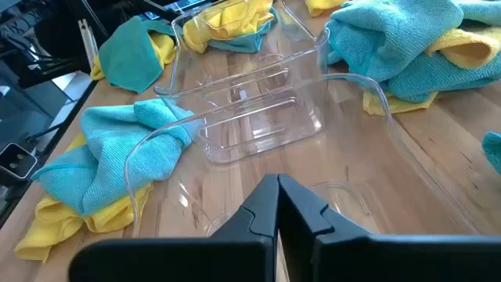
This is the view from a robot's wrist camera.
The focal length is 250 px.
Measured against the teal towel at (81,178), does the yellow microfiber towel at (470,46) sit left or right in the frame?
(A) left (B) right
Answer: B
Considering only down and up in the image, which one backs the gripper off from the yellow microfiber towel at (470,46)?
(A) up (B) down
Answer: B
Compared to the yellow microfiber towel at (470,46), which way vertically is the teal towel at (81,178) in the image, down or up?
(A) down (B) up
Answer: A
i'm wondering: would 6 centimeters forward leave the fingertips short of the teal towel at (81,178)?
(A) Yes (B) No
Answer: A
